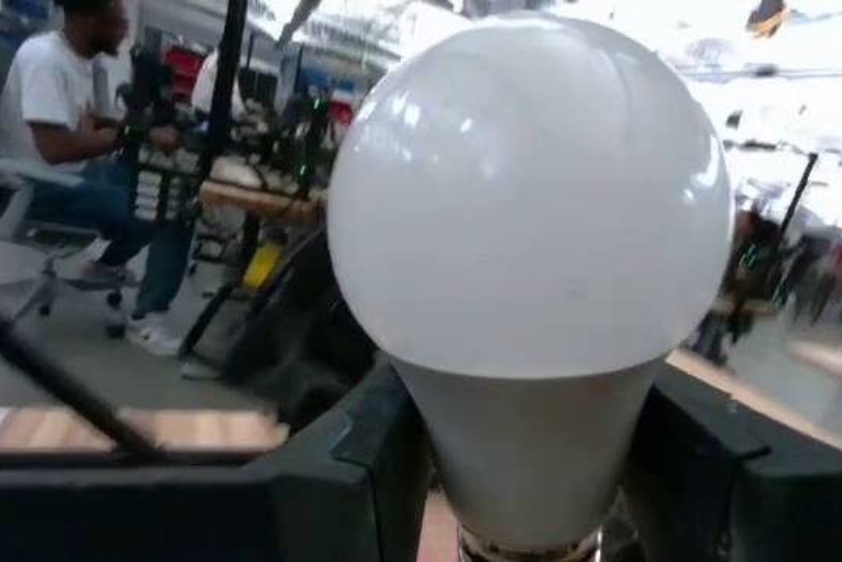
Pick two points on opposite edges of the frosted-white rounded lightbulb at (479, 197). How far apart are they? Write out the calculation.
Real size ≈ 5.2 cm
Edges: (329, 204), (729, 188)
Size in pixels = √((729 - 329)² + (204 - 188)²) = 400 px
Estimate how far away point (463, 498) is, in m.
0.08
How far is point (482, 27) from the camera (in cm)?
6.3
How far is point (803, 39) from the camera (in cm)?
373.2
